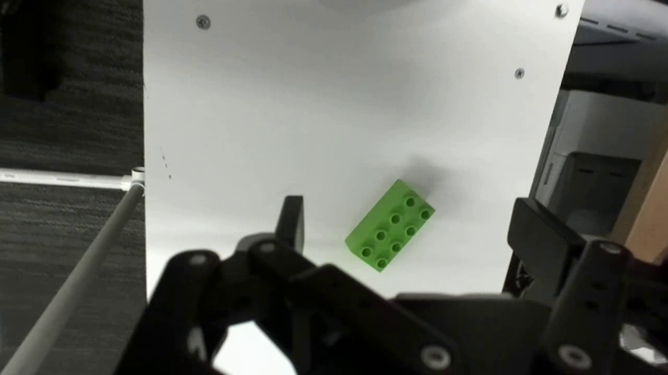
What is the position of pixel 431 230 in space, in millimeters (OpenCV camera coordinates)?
(81, 35, 319)

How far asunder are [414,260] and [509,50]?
0.590 feet

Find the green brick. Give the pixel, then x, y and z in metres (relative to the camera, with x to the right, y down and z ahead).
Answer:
(388, 229), at (0.041, 0.031, 0.292)

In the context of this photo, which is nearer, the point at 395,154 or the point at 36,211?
the point at 395,154

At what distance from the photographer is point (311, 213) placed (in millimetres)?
293

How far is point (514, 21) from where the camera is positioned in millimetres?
281

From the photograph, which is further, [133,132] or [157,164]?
[133,132]

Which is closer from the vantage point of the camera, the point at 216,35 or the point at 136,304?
the point at 216,35

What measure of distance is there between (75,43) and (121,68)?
0.102 meters

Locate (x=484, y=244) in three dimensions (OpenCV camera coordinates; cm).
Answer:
(13.0, 4.8, 33.4)

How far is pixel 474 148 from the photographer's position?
304mm

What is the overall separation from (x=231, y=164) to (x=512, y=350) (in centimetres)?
22.5

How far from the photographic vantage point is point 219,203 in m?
0.277

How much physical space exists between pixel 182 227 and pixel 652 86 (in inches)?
48.47

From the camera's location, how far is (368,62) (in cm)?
26.8

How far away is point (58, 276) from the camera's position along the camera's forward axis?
1030 mm

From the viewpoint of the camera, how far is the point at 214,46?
0.248 m

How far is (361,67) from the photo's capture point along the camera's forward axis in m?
0.268
